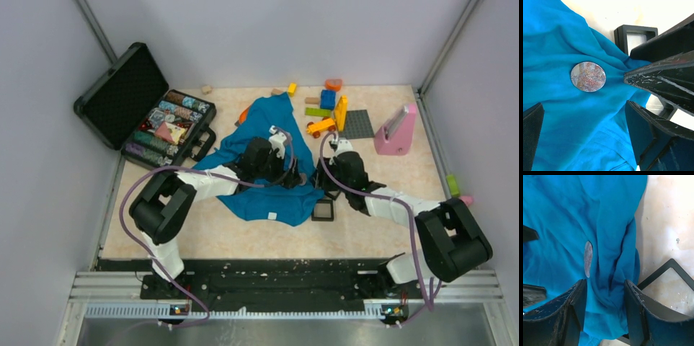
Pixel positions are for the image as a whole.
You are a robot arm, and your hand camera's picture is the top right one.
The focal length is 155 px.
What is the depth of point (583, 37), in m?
0.179
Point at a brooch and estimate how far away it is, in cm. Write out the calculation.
Position in the image: (588, 76)
Edges: (570, 77), (605, 77)
Apparent size = 605 - 570 = 35 px
Real size ≈ 4.3 cm
Depth = focal length × real size / apparent size = 155 × 4.3 / 35 = 19.0 cm
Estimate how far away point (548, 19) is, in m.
0.176
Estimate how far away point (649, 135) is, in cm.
9.5
